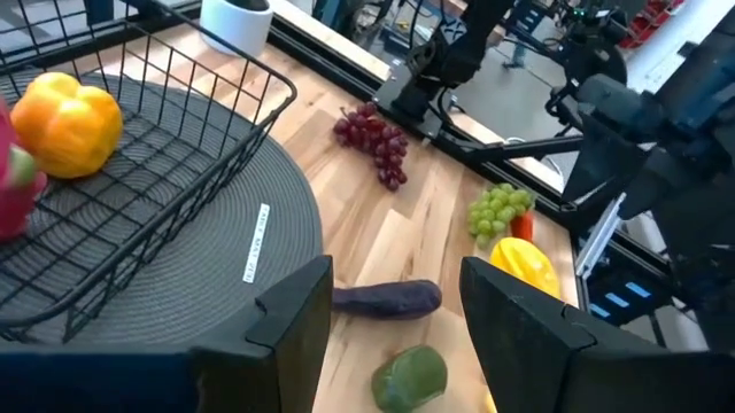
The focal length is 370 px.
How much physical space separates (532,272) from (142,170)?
439mm

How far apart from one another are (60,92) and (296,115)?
280 mm

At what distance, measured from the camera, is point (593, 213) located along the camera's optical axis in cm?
61.3

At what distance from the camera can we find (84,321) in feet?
0.870

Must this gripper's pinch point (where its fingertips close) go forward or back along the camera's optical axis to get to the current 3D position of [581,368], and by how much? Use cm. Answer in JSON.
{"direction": "back", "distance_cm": 5.4}

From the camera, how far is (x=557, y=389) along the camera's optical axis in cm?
6.2

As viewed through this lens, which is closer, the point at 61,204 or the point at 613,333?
the point at 613,333

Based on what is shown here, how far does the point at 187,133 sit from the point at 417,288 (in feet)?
1.006

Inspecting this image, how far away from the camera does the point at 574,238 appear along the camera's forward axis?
0.640 m

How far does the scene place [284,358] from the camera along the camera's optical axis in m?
0.063

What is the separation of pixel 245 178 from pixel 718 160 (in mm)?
414

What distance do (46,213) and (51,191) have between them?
0.024 m

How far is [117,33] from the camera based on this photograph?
46.5 cm

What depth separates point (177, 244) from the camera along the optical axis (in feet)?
1.097

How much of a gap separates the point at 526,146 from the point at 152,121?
0.524 meters

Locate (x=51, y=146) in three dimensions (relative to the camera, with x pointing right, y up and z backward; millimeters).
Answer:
(-249, 50, -288)

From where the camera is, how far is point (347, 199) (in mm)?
468

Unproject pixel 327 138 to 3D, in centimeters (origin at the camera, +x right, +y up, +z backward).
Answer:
(-5.9, 10.2, -52.7)

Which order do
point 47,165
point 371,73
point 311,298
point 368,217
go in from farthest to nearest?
point 371,73, point 368,217, point 47,165, point 311,298

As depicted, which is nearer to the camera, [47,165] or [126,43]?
[47,165]

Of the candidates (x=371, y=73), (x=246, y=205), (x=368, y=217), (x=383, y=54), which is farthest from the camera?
(x=383, y=54)

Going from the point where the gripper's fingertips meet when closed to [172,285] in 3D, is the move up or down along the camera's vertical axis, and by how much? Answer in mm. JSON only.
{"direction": "down", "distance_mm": 44}

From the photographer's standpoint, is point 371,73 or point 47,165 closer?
point 47,165

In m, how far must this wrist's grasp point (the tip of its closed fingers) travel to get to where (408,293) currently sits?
0.256

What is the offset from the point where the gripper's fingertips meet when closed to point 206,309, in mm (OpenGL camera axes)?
(-147, -64, -201)

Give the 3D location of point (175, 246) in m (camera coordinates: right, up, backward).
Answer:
(-0.175, -0.032, -0.333)

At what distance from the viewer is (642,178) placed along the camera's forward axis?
31.4 centimetres
